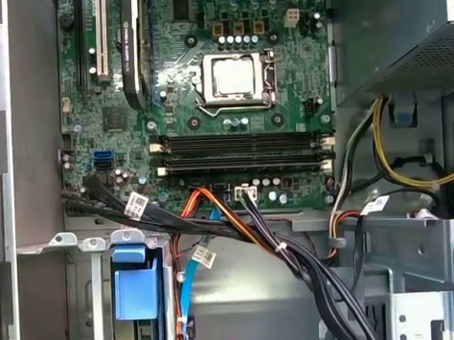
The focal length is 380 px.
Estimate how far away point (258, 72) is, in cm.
33.9
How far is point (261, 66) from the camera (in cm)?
34.0
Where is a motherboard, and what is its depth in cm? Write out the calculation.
Pixel: (195, 85)
Edges: (61, 98), (329, 98)
Size in pixels = 329 − 61 = 268 px
Physical size ≈ 24.4 cm
Distance = focal length × physical size ÷ size in pixels = 380 × 24.4 ÷ 268 = 34.6 cm
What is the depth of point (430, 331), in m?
0.196
